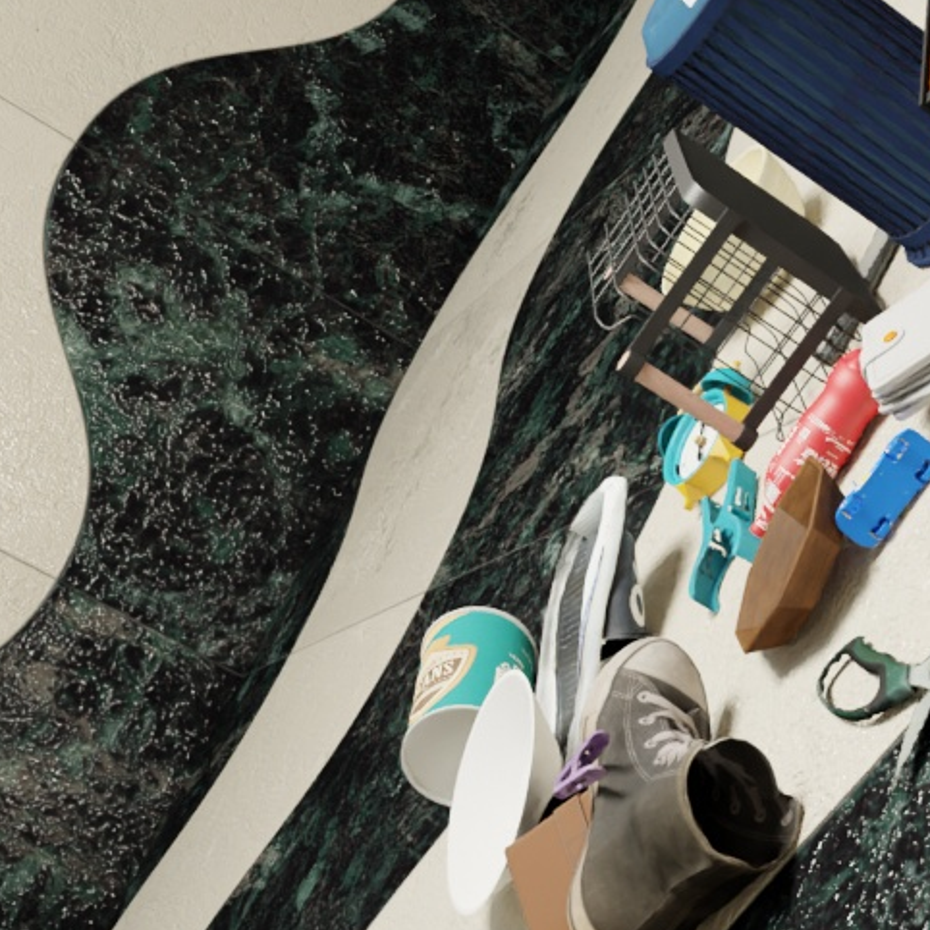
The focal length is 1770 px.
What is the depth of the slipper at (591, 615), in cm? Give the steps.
Edge pixels: (628, 481), (557, 741)
Actual size across the line of sight ≈ 20.0 cm
Apparent size = √((628 − 557)² + (741 − 481)²) = 270 px
Depth = focal length × actual size ÷ apparent size = 1770 × 20.0 ÷ 270 = 131.1 cm
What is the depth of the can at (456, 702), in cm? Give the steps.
Edge pixels: (515, 617), (408, 783)
Actual size across the line of sight ≈ 16.3 cm
Apparent size = √((515 − 408)² + (783 − 617)²) = 197 px
Depth = focal length × actual size ÷ apparent size = 1770 × 16.3 ÷ 197 = 146.5 cm
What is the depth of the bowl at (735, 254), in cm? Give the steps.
Edge pixels: (756, 147), (720, 312)
Actual size across the line of sight ≈ 14.5 cm
Apparent size = √((756 − 720)² + (312 − 147)²) = 169 px
Depth = focal length × actual size ÷ apparent size = 1770 × 14.5 ÷ 169 = 151.9 cm
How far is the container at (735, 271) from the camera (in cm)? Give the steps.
Edge pixels: (608, 222), (826, 375)
Actual size across the line of sight ≈ 19.3 cm
Apparent size = √((826 − 608)² + (375 − 222)²) = 266 px
Depth = focal length × actual size ÷ apparent size = 1770 × 19.3 ÷ 266 = 128.4 cm
